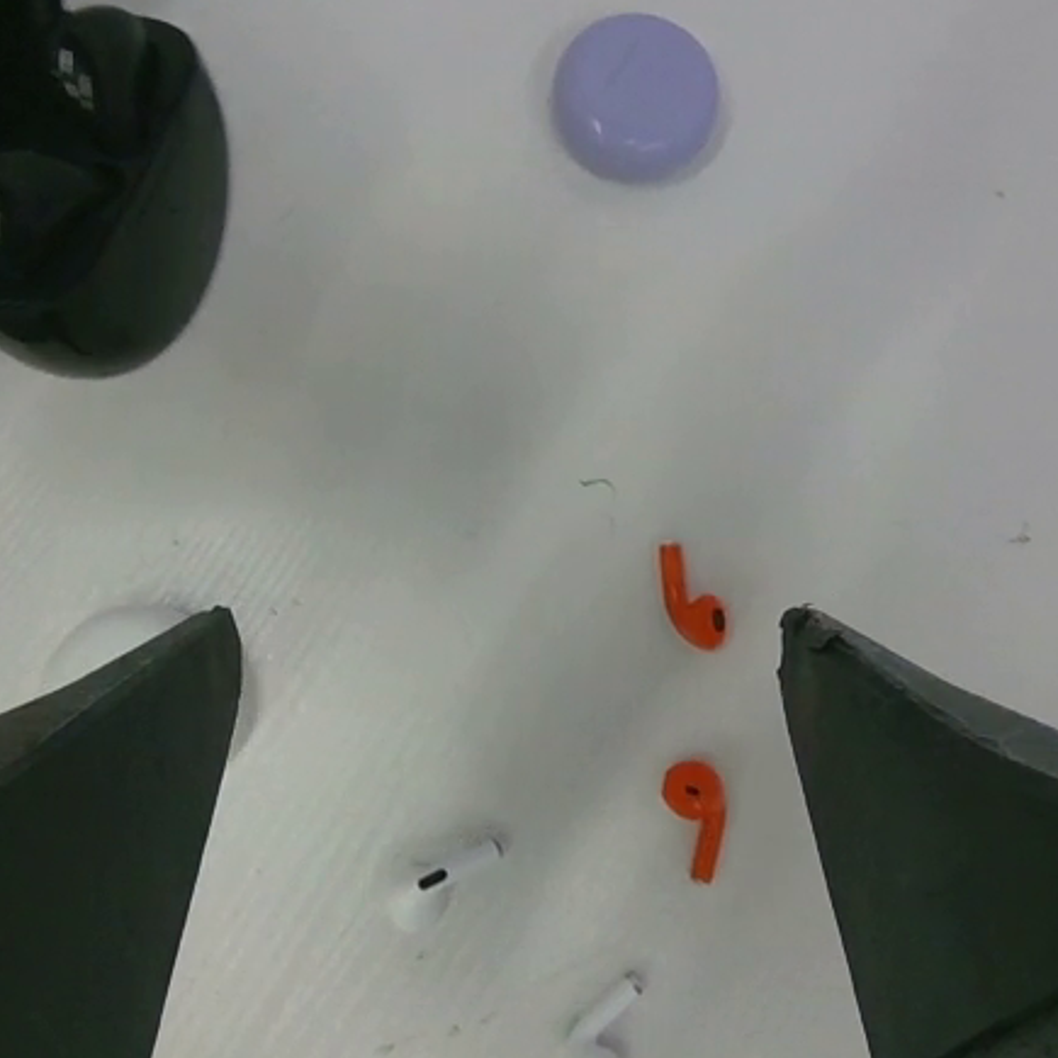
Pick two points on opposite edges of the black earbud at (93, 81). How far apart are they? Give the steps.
True span ≈ 1.2 cm
Edges: (57, 81), (156, 81)
Apparent span = 156 - 57 = 99 px
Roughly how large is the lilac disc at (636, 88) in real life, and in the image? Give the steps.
True span ≈ 4.8 cm
Edges: (636, 15), (636, 181)
Apparent span = 181 - 15 = 166 px
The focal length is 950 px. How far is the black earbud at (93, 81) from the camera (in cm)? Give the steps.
Depth = focal length · true span / apparent span = 950 · 1.2 / 99 = 11.5 cm
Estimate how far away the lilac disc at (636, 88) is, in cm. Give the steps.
Depth = focal length · true span / apparent span = 950 · 4.8 / 166 = 27.5 cm
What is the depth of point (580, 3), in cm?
29.6
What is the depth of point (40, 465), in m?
0.266
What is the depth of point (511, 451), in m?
0.273
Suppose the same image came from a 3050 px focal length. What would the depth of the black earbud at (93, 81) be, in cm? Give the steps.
Depth = focal length · true span / apparent span = 3050 · 1.2 / 99 = 37.0 cm
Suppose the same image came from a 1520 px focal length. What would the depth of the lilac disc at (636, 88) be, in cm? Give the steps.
Depth = focal length · true span / apparent span = 1520 · 4.8 / 166 = 44.0 cm
